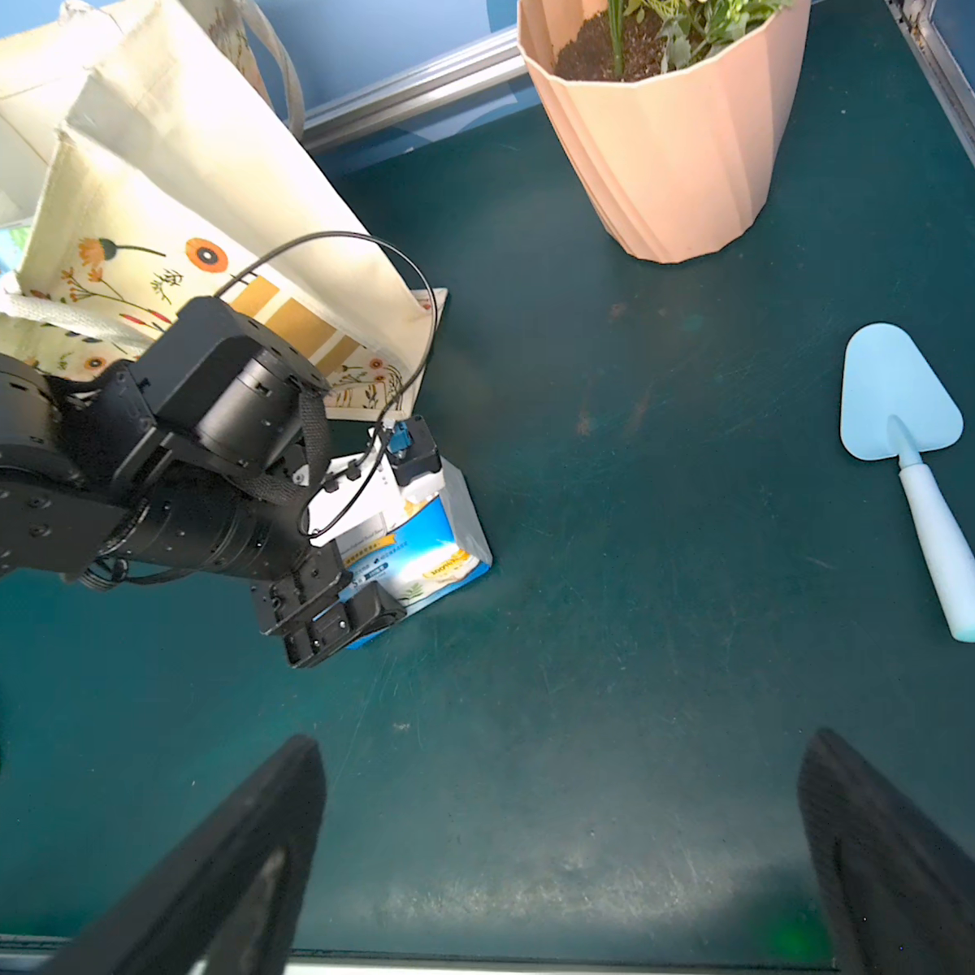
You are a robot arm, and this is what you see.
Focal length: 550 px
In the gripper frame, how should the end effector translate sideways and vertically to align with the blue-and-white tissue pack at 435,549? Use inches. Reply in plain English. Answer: To center the blue-and-white tissue pack at 435,549 on the tool axis, the gripper moves 3.1 in left and 4.9 in down.
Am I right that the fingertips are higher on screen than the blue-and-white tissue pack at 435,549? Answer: No.
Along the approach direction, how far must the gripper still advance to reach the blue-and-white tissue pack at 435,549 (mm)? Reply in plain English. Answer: Moving straight along its axis, the tool tip reaches the level of the blue-and-white tissue pack at 435,549 after 238 mm.
